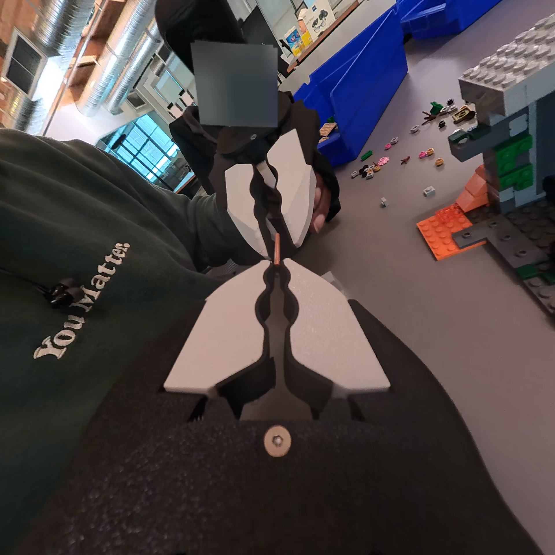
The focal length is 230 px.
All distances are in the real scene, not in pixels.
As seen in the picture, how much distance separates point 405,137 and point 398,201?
13.8 cm

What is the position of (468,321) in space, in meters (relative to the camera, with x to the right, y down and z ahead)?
(0.122, 0.028, 0.149)

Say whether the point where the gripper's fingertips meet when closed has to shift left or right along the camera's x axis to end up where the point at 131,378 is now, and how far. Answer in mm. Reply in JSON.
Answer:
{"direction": "left", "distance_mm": 41}

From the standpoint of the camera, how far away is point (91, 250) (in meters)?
0.217

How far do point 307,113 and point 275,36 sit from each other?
6756 millimetres

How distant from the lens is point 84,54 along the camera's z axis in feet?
12.632

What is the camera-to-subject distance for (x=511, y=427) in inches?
4.41

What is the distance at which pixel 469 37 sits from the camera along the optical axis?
1.253ft

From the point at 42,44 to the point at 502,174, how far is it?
478.7 cm

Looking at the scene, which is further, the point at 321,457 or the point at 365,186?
the point at 365,186

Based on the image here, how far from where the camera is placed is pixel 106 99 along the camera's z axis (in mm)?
4605

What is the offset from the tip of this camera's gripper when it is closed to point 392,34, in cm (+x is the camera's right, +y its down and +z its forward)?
(19.4, -40.2, 25.0)

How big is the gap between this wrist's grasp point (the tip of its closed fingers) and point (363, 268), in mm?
122

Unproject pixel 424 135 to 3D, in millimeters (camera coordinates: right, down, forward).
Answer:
(189, -182, 299)

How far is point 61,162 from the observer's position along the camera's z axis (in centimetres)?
25.7

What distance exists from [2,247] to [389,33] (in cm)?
59.2

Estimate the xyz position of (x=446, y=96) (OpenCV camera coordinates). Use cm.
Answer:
(23.3, -25.1, 32.2)

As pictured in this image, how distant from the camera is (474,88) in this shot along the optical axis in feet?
0.432

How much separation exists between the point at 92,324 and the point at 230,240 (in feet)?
0.729

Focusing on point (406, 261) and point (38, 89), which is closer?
point (406, 261)

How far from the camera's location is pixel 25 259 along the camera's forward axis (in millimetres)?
186

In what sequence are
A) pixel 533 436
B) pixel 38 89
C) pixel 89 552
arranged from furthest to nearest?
pixel 38 89 → pixel 533 436 → pixel 89 552

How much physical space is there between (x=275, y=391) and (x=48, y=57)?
4683 millimetres

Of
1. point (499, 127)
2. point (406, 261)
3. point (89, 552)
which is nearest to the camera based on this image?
point (89, 552)

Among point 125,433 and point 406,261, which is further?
point 406,261

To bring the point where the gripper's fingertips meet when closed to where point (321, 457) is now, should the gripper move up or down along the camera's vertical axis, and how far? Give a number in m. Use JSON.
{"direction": "down", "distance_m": 0.045}

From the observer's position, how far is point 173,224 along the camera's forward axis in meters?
0.374
